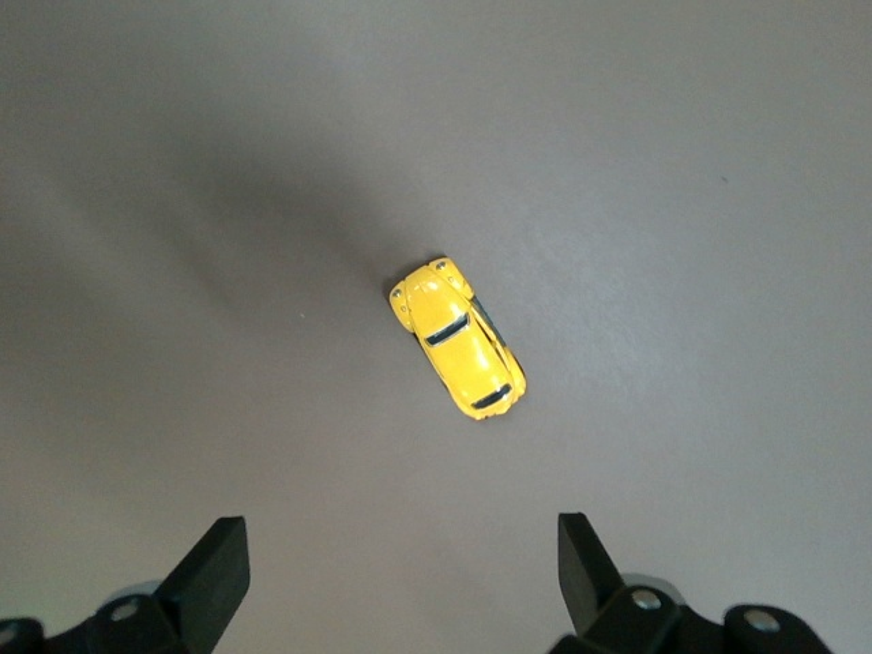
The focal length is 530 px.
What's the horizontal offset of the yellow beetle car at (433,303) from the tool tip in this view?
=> 9 mm right
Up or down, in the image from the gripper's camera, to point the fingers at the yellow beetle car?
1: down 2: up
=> 2: up
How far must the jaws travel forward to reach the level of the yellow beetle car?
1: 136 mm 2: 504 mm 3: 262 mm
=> 1: 136 mm
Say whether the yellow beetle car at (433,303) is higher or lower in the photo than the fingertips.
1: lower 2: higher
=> 2: higher
